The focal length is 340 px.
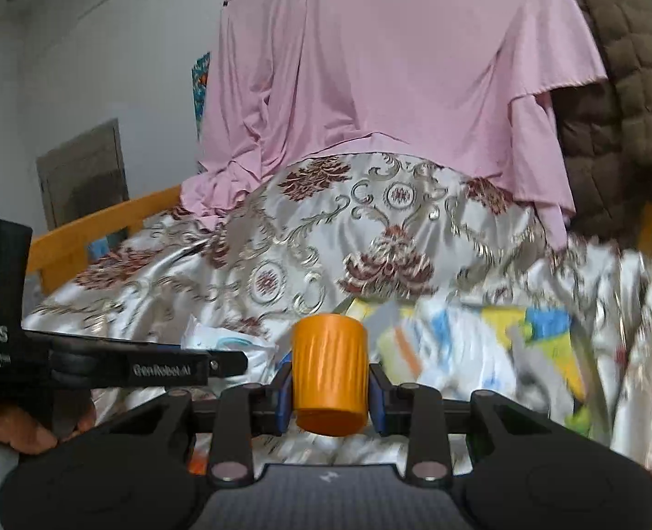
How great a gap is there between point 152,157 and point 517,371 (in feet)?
4.984

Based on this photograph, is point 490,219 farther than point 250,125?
No

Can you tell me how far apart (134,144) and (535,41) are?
5.101 feet

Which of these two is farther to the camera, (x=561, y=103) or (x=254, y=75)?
(x=254, y=75)

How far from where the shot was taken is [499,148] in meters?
0.809

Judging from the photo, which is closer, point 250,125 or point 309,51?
point 309,51

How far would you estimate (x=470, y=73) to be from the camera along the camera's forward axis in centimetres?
82.6

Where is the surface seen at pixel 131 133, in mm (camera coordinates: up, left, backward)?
(621, 893, -1306)

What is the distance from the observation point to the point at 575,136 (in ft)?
1.837

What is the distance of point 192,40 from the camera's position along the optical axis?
3.558ft

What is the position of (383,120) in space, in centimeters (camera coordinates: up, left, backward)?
(41.8, -16.2, -91.2)

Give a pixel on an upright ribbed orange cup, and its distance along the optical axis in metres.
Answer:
[330, 375], 0.114 metres

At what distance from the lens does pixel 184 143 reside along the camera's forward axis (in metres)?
1.250

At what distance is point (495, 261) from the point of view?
1.742 feet

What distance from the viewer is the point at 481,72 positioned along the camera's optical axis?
81.1 centimetres

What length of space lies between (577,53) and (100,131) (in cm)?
187.7

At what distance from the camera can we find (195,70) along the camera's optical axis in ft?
3.679

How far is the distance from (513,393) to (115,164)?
5.757 feet
